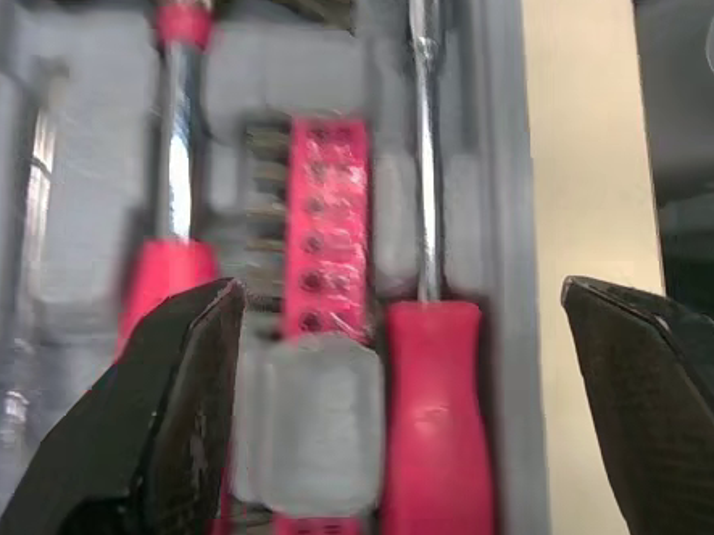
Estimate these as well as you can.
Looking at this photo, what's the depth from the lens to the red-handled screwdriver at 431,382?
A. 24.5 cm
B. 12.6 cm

B.

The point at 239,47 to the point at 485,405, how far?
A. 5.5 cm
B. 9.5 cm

B.

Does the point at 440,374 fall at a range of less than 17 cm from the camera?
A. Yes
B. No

A.

